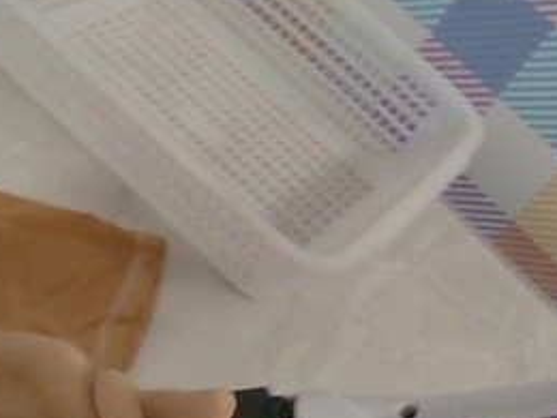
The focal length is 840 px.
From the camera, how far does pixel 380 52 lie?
0.699m

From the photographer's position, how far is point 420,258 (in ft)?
2.297

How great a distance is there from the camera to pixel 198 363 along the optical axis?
555 millimetres

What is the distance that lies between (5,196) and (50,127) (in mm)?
79

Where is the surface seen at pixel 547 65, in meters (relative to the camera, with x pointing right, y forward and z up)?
(0.236, 0.722, 0.126)

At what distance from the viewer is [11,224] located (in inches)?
22.00

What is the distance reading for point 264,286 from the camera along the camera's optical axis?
1.891ft

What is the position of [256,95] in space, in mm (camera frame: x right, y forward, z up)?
(-18, 734, 97)

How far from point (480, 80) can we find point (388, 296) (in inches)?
9.42

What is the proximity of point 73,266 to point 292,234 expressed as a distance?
0.170 meters

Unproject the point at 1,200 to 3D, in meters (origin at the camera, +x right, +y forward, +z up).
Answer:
(-0.178, 0.567, 0.005)

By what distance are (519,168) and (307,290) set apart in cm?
27.2

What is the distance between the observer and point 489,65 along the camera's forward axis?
757 millimetres

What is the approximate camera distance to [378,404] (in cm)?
24.3

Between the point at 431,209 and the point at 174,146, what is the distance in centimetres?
30.3

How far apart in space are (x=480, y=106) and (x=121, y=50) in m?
0.326

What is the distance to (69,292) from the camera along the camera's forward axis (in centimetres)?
55.1

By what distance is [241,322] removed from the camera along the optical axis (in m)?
0.590
